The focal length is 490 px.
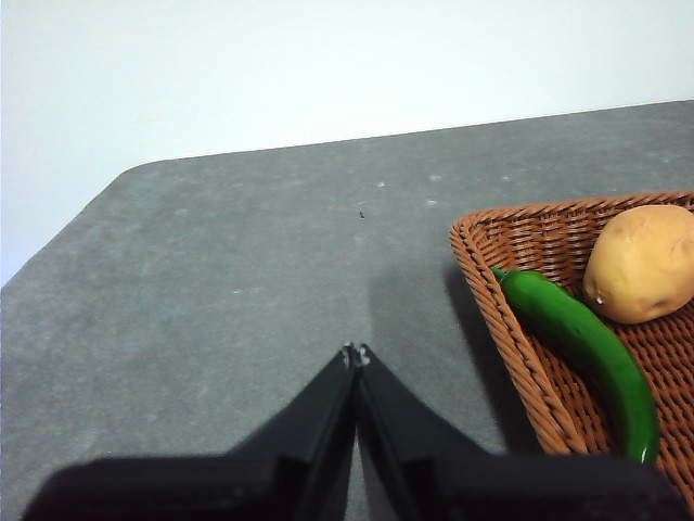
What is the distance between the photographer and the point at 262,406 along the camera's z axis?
29.9 centimetres

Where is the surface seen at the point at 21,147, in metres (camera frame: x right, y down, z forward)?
(-0.493, -0.168, 0.729)

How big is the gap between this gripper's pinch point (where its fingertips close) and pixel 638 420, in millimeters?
166

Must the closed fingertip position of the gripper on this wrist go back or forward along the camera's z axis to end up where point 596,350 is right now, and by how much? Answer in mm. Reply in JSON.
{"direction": "forward", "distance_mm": 124}

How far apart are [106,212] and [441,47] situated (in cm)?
49.8

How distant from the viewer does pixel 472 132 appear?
72.8 centimetres

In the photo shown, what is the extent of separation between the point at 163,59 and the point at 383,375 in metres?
0.70

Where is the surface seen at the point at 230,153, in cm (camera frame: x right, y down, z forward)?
(-19.3, -16.7, 76.4)

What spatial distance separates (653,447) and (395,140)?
0.58 m

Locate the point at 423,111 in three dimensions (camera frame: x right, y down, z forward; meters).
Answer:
(0.103, -0.225, 0.741)

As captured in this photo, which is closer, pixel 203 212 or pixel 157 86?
pixel 203 212

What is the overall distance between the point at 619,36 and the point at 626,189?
33.3 cm

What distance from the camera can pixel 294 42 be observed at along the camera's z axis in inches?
26.89

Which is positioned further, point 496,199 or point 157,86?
point 157,86

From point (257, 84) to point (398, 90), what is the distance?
0.669ft

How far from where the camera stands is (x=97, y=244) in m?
0.52

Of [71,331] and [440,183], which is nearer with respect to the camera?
[71,331]

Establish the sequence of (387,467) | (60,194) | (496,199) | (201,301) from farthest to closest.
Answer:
(60,194) > (496,199) > (201,301) > (387,467)

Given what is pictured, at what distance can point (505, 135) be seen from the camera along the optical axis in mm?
702

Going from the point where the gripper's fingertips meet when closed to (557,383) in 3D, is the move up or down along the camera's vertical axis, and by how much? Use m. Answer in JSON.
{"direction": "down", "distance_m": 0.041}

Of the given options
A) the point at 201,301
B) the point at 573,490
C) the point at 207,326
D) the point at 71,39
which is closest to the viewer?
the point at 573,490

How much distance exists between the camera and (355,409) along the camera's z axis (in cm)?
11.5

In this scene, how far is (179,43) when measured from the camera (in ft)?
2.22

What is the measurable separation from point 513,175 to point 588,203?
0.23m

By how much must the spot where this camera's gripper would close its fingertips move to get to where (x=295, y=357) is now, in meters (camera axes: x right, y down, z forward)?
(-0.040, 0.039, 0.201)

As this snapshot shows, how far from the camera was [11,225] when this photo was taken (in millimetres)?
781

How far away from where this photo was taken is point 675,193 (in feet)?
1.14
